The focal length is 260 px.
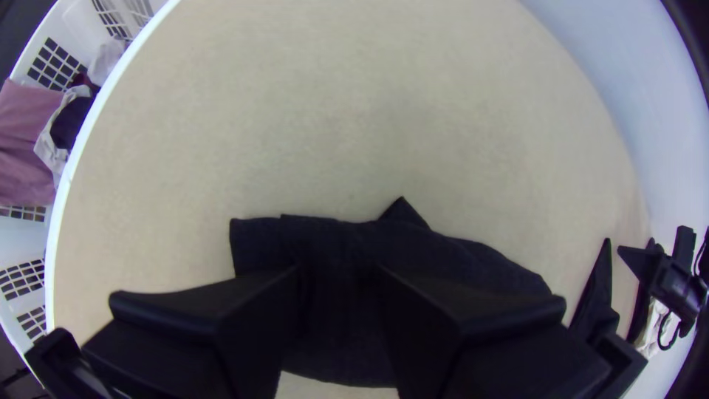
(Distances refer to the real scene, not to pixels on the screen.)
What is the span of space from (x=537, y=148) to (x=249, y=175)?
0.233 m

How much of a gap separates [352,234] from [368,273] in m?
0.021

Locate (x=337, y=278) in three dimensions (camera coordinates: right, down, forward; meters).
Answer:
(0.001, 0.037, 0.124)

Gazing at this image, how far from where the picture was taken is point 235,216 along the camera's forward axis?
0.134 meters

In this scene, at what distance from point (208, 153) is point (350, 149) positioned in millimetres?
84

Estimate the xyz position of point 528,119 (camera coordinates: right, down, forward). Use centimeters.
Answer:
(17.3, -7.7, 17.2)

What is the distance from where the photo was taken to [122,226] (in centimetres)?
12.2

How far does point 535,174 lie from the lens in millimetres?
170

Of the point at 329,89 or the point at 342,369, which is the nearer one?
the point at 342,369

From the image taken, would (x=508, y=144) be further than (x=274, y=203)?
Yes

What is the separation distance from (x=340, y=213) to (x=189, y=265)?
0.095m

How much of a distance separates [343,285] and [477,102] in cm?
16.3

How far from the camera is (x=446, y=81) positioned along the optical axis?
15.9 cm

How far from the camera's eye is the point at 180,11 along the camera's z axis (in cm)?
13.2

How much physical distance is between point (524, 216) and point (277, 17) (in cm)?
24.3

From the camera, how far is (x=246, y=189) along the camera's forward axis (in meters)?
0.136

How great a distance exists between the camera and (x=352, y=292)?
0.409ft

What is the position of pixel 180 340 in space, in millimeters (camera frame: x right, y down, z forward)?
(-31, 27, 38)

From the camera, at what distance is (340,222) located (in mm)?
131

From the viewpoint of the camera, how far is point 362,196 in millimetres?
145

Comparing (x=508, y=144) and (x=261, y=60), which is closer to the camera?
(x=261, y=60)
